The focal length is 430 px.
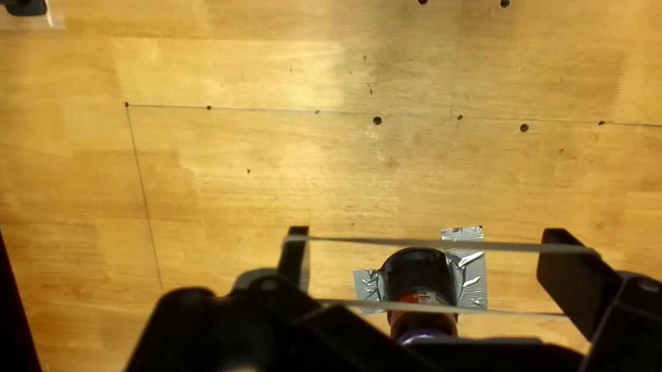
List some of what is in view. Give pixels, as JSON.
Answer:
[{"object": "pale band", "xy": [507, 245]}]

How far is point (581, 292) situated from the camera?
0.130 m

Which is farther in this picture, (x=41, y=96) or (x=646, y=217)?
(x=41, y=96)

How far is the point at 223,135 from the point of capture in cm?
53.8

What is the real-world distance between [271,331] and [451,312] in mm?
371

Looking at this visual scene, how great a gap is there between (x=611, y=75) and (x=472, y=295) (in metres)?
0.298

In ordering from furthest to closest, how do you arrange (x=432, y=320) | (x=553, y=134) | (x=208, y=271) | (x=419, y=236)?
(x=208, y=271) > (x=419, y=236) > (x=553, y=134) > (x=432, y=320)

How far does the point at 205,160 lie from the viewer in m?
0.556

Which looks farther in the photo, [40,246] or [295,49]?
[40,246]

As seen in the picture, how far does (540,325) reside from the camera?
549 millimetres

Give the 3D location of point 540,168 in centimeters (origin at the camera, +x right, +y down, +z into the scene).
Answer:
(23.9, -2.1, 48.5)

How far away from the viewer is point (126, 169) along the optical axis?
58.1 centimetres

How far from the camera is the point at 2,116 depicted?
58.2 centimetres

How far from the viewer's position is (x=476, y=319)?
0.565 meters

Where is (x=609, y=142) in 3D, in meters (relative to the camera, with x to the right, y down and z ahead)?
(0.307, -0.048, 0.466)

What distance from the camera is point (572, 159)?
0.480m

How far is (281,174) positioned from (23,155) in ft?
1.187

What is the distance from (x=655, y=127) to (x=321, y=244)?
400 mm
